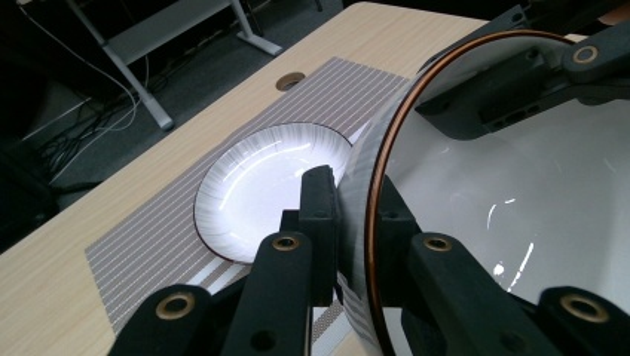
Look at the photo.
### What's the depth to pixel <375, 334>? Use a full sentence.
Pixel <375, 334> lies at roughly 6.1 centimeters from the camera.

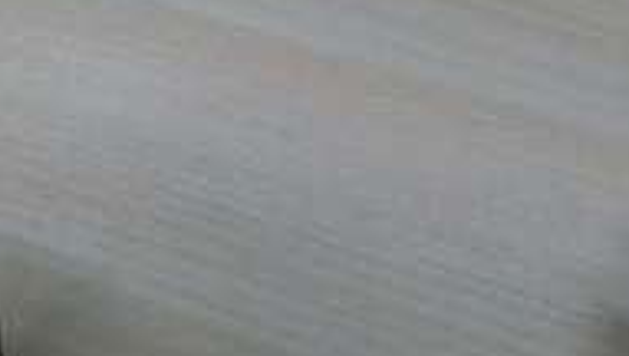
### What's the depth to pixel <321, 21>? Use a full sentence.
Pixel <321, 21> lies at roughly 12.7 centimeters from the camera.

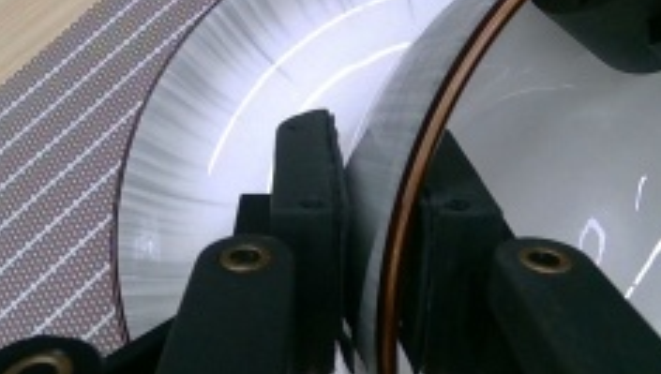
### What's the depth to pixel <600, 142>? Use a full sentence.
Pixel <600, 142> lies at roughly 12.9 centimeters from the camera.

